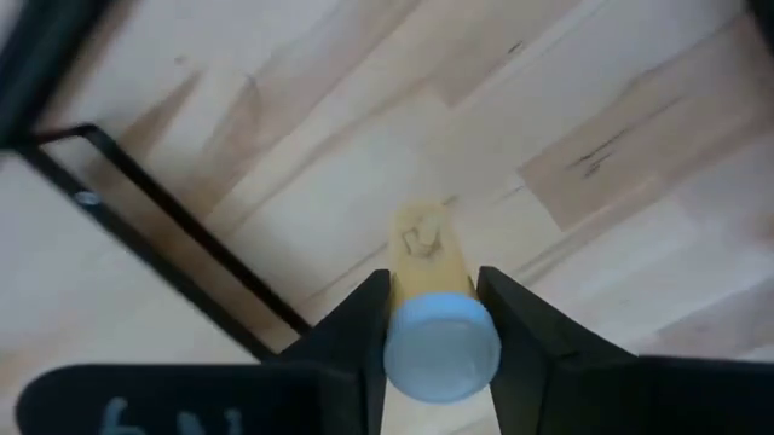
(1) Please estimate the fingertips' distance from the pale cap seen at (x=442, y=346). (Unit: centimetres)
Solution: 3.2 centimetres.
